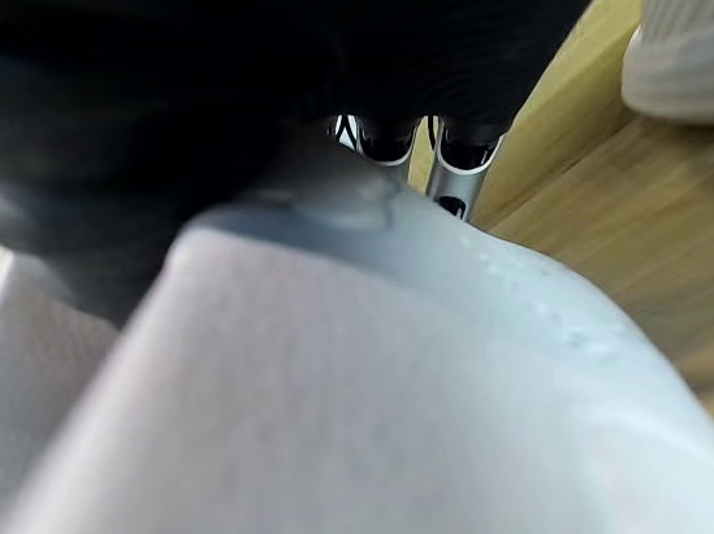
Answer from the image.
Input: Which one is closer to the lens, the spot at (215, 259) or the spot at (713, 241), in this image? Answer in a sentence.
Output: In the depth comparison of the spot at (215, 259) and the spot at (713, 241), the closer one is the spot at (215, 259).
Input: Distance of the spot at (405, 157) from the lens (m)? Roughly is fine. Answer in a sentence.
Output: In this image, the depth of the spot at (405, 157) is roughly 0.11m.
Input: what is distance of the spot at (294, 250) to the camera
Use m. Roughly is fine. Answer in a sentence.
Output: Measured from the camera, the spot at (294, 250) is 0.06m away.
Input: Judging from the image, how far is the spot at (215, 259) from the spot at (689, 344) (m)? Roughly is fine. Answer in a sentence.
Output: As the crow flies, the spot at (215, 259) to the spot at (689, 344) is 0.12m.
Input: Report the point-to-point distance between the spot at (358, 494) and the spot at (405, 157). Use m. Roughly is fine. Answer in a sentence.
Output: The real-world distance between the spot at (358, 494) and the spot at (405, 157) is approximately 0.09m.
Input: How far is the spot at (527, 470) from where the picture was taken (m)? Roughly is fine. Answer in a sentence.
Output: Looking through the camera, the spot at (527, 470) is about 0.05m away.
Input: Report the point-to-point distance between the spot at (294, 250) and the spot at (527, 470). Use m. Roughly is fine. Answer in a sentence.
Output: Taking depth into account, the spot at (294, 250) and the spot at (527, 470) are 0.04m apart.
